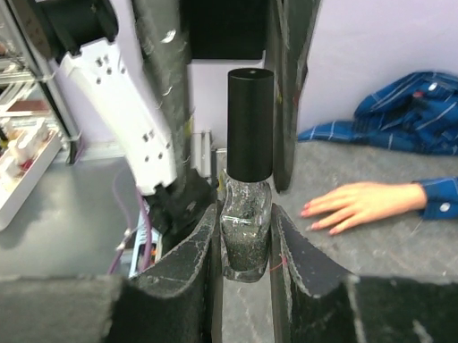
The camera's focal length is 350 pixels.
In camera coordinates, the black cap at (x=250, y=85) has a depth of 10.3 cm.
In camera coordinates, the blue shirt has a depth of 68.3 cm.
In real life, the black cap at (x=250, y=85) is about 3.6 cm long.
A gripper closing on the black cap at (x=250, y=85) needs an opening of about 1.4 cm.
